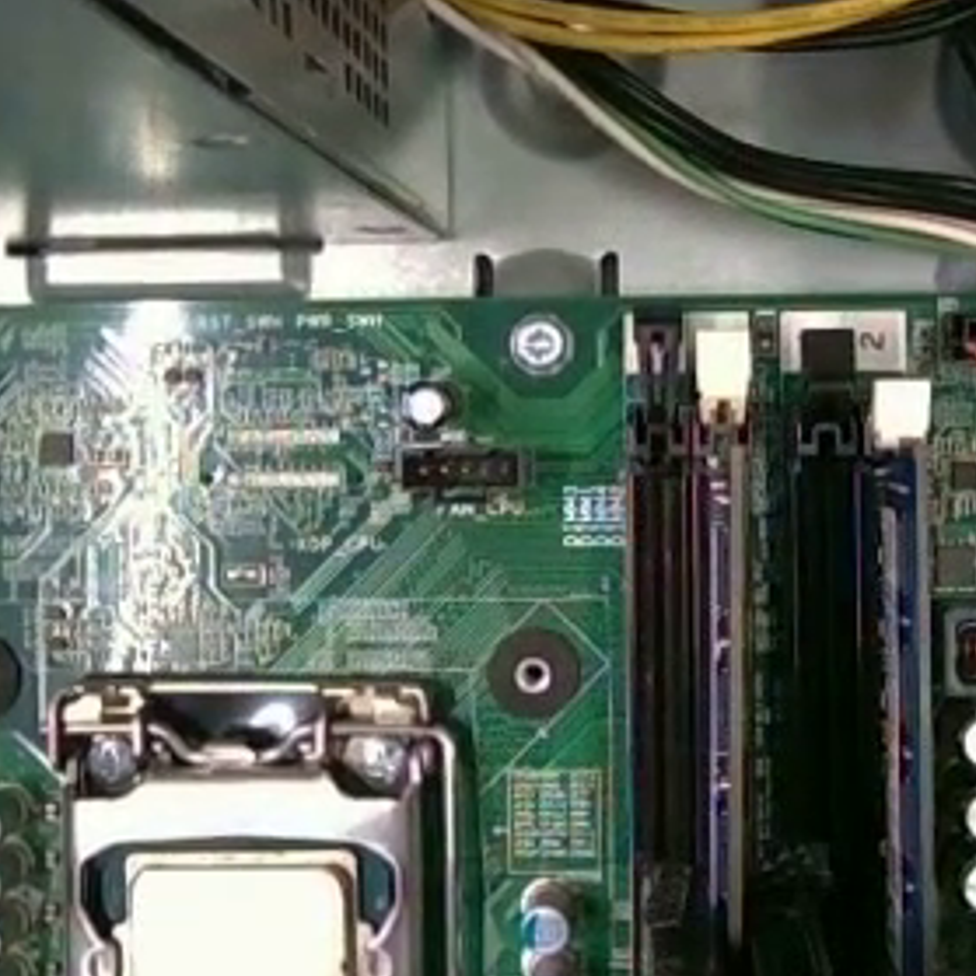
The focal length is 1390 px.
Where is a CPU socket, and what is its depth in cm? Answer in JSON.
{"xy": [264, 830], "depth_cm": 17.7}
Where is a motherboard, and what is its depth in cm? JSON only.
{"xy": [75, 715], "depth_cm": 18.0}
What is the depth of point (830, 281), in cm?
18.7
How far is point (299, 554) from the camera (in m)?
0.183
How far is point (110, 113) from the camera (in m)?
0.106
